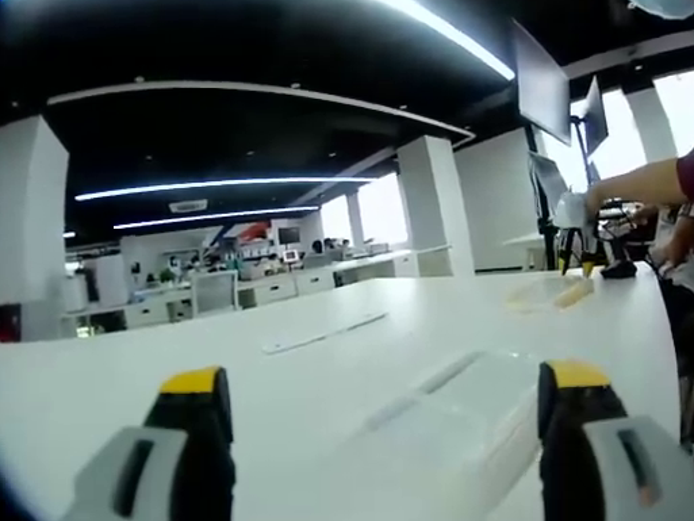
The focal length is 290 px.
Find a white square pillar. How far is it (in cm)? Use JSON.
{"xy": [429, 172], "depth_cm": 471.4}
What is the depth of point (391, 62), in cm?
287.1
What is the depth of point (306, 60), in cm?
252.7
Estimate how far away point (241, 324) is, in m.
0.766
